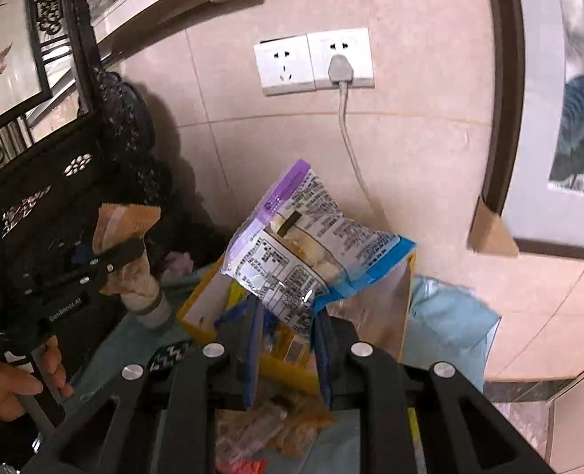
foreground pick, the packet at column 123, row 224 vs the blue cloth at column 447, row 330: the packet
depth to the small cup at column 154, row 308: 0.462m
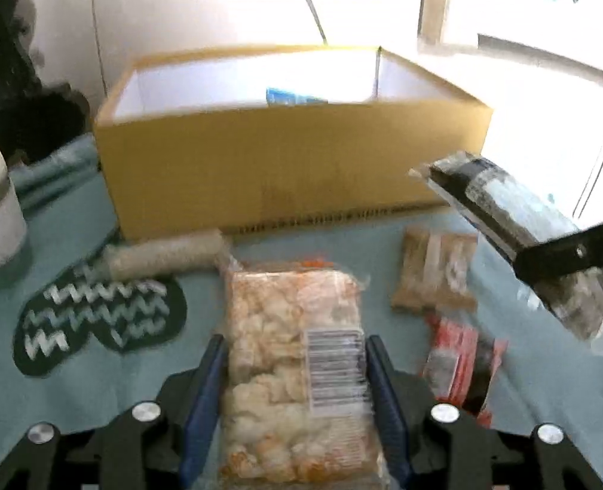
foreground pick, the brown snack packet at column 438, row 270 vs the red packet at column 462, row 366: the red packet
depth to the pale roll packet at column 170, row 256: 0.263m
